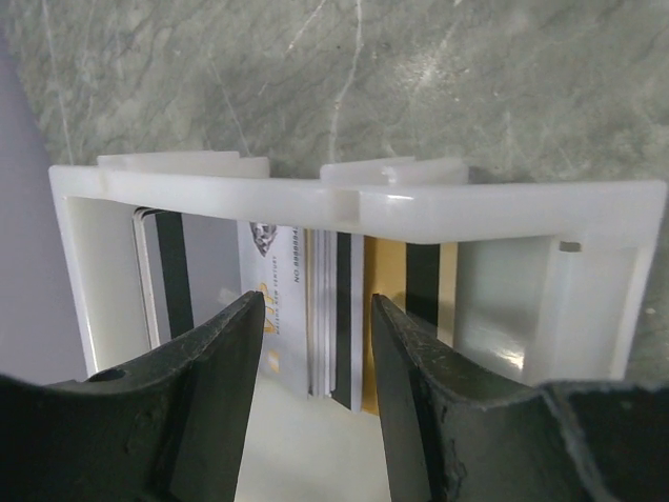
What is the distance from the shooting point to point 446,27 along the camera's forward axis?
13.8 centimetres

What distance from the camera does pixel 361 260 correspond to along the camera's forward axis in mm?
158

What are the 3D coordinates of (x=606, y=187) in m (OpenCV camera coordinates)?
(0.058, -0.013, 0.087)

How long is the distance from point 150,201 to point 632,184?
123 mm

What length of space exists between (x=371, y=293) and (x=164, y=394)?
0.11 m

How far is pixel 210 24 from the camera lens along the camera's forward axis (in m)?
0.19

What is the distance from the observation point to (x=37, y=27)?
0.27 metres

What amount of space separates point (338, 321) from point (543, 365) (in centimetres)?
8.4

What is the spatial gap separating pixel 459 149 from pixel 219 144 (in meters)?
0.12

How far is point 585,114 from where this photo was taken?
12.2cm

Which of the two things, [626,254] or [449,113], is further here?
[449,113]

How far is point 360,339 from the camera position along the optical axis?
0.17 m

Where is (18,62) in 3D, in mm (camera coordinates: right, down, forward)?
(-228, -136, 294)

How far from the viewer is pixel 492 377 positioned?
0.261 ft

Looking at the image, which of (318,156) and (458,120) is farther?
(318,156)

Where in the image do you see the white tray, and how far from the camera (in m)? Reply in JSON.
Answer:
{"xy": [356, 197], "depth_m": 0.081}

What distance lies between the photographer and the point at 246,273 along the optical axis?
0.20m

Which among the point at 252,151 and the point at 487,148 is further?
the point at 252,151
